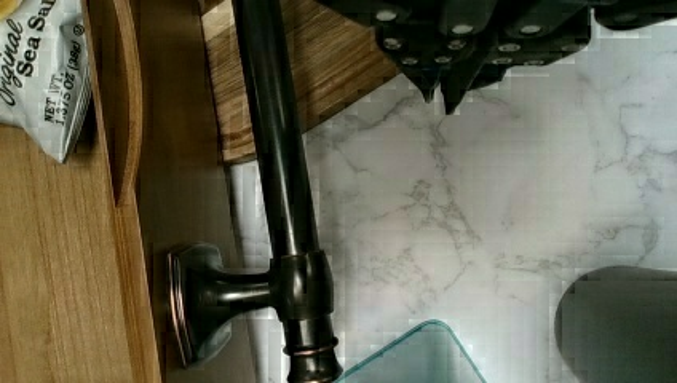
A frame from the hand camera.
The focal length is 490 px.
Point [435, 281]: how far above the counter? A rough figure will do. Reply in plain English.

Measured up from the counter, point [435, 281] is at 0 inches.

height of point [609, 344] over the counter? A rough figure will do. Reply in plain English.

Measured up from the counter, point [609, 344] is at 3 inches.

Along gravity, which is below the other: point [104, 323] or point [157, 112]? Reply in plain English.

Of point [104, 323] and point [157, 112], point [104, 323] is lower.

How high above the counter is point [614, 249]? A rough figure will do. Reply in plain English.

Relative to the counter, the height of point [614, 249] is 0 inches.

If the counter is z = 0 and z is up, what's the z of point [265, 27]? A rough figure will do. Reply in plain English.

Point [265, 27] is 3 inches above the counter.

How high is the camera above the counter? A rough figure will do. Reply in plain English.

The camera is 12 inches above the counter.

